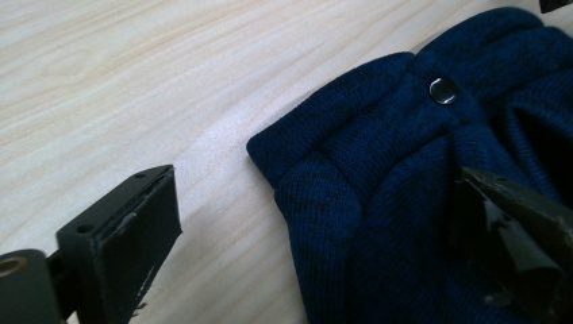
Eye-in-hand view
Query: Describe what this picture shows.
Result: A dark blue piece of fabric, which looks like a garment, lies bunched up on a pale wood-grain surface. It has a shiny round fastener near its edge. Black gripper parts show at the lower left and on the right side of the view.
Query: Work out which of pixel (127, 216) and the blue knit located at (379, 177) is closer to the camera. Tell me briefly.
Result: pixel (127, 216)
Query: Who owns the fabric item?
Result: I can't tell who owns it from the photo.
Query: What distance is pixel (219, 249) from the camera at in cm? Answer in a sentence.
Result: Its depth is about 11.5 cm.
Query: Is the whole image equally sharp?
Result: No, parts of it look soft or grainy.
Query: Of the metal snap located at (441, 91) and pixel (379, 272), which is a longer way from the camera? Tell me briefly.
Result: Looks like the metal snap located at (441, 91).
